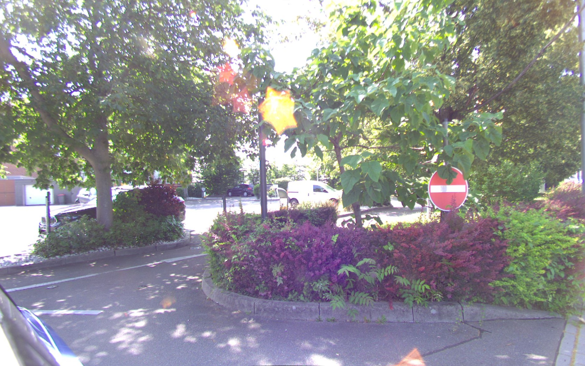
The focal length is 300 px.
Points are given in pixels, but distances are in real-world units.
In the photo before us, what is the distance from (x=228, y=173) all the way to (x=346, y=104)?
38134 millimetres

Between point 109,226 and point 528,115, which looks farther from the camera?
point 109,226

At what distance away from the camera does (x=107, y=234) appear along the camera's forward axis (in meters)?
7.67

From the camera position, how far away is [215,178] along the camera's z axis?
133ft

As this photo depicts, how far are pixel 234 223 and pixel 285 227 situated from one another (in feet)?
25.7

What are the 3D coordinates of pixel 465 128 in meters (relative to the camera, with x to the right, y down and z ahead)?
(2.59, -0.75, 4.44)

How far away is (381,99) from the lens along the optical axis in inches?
130

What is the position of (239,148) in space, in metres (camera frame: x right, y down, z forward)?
(-1.50, -1.00, 9.30)

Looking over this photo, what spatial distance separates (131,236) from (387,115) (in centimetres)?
724

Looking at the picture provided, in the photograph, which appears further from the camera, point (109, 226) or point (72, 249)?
point (109, 226)

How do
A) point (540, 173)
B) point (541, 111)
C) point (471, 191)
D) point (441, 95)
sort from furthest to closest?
point (540, 173)
point (541, 111)
point (471, 191)
point (441, 95)

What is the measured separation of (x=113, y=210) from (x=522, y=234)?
9.53 meters

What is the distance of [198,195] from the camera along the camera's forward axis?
1415 inches

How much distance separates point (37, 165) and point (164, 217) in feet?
12.5

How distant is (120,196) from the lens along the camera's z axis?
29.9ft

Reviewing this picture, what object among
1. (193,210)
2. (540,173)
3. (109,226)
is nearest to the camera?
(109,226)

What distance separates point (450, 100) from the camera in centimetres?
348

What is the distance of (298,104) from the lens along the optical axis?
363 cm

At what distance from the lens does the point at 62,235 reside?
24.4 feet

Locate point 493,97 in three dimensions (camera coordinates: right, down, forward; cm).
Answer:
(473, -189, 699)

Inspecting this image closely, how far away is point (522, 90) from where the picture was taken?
20.2ft

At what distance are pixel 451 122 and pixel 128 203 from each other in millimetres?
8570

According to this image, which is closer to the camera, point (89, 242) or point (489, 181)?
point (89, 242)
